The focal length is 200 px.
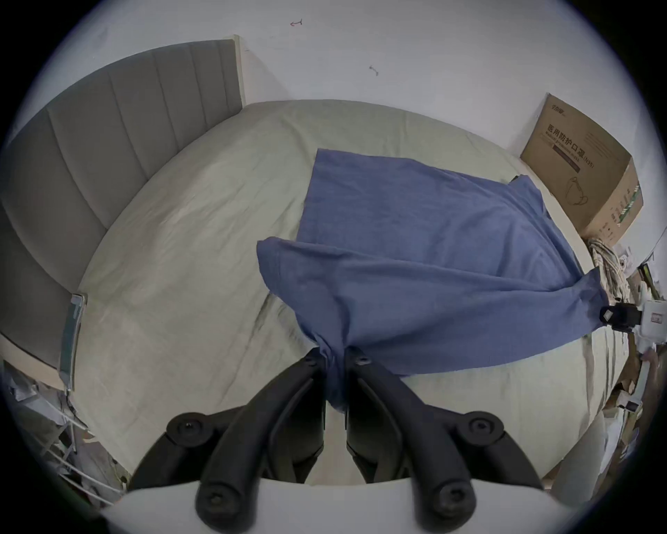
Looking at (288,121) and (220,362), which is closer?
(220,362)

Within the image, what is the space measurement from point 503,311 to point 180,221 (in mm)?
433

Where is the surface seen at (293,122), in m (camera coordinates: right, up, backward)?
(-0.110, 0.397, -0.439)

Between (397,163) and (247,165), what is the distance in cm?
27.6

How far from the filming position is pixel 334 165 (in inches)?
11.96

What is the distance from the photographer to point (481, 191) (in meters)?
0.311

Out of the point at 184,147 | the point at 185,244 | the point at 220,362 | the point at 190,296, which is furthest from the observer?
the point at 184,147

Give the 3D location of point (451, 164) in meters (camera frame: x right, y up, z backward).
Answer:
(0.272, 0.240, -0.366)

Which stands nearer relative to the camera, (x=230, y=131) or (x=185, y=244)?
(x=185, y=244)

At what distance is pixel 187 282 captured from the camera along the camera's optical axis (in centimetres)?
17.8

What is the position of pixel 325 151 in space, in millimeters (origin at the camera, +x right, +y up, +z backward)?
(-15, 217, -328)

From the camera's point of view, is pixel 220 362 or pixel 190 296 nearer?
pixel 220 362

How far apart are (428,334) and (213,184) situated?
0.368m

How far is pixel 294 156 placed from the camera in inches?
12.58

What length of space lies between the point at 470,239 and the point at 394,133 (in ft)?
1.243

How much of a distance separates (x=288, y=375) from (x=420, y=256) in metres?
0.185

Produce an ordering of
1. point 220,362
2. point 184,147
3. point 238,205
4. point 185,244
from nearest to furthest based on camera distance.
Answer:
1. point 220,362
2. point 185,244
3. point 238,205
4. point 184,147

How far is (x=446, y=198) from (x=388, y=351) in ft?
0.865

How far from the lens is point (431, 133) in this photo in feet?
1.597

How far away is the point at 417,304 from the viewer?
16.5cm

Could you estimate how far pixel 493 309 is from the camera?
0.165m

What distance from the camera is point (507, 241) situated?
0.233m

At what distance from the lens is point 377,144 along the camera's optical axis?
1.219ft
